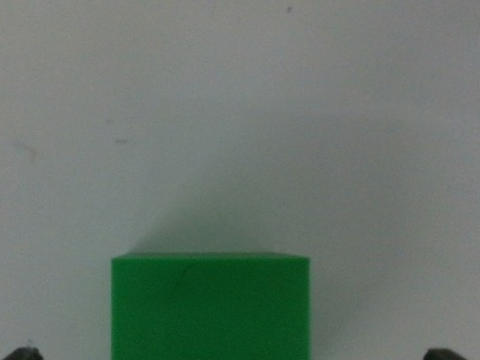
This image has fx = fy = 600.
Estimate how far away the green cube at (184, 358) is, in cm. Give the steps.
Real span ≈ 4.9 cm
Edges: (111, 358), (310, 358)
Span in pixels = 310 − 111 = 199 px
Distance from the camera = focal length × real span ÷ span in pixels = 600 × 4.9 ÷ 199 = 14.8 cm
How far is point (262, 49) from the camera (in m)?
0.194
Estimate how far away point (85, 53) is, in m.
0.189
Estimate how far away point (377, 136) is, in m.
0.198
